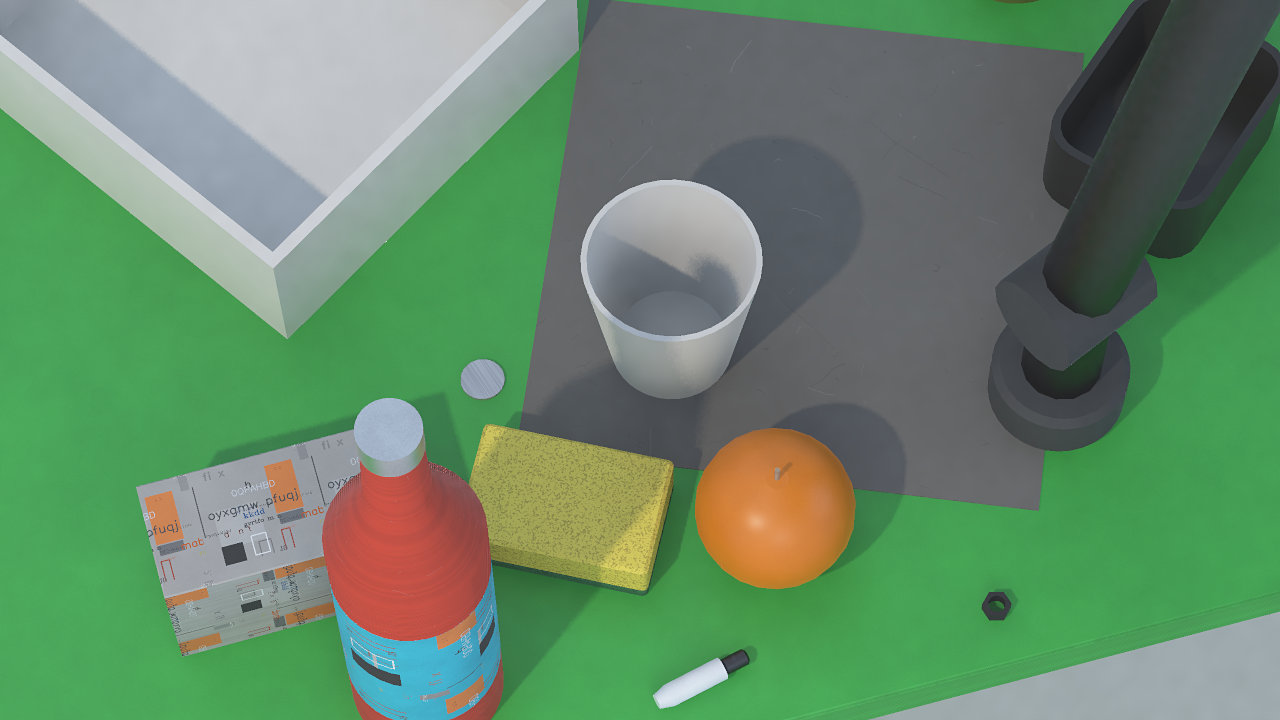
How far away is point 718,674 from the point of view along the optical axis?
1948 mm

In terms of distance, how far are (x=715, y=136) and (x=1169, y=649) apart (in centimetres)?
96.5

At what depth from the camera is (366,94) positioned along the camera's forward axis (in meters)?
2.102

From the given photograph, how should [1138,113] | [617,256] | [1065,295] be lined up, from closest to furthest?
[1138,113] < [1065,295] < [617,256]

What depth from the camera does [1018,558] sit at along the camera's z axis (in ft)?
6.515

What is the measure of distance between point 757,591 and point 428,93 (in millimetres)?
336

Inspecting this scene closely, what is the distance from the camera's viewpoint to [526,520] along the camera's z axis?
6.442 ft

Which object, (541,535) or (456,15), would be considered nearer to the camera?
(541,535)

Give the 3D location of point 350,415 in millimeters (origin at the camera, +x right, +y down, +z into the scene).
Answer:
(-150, 29, 2023)

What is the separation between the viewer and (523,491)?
197.0cm

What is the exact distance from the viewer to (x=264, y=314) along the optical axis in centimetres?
203.9

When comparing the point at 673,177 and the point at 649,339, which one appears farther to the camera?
the point at 673,177

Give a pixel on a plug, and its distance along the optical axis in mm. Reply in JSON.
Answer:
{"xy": [700, 679], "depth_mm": 1946}

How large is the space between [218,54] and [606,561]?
1.230 feet

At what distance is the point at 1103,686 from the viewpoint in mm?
2912

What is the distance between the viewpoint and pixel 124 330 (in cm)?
204.6

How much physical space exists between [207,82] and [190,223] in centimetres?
12.2

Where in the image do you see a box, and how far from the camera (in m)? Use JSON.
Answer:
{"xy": [247, 541], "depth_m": 1.908}

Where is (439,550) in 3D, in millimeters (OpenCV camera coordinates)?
(-90, 86, 1759)
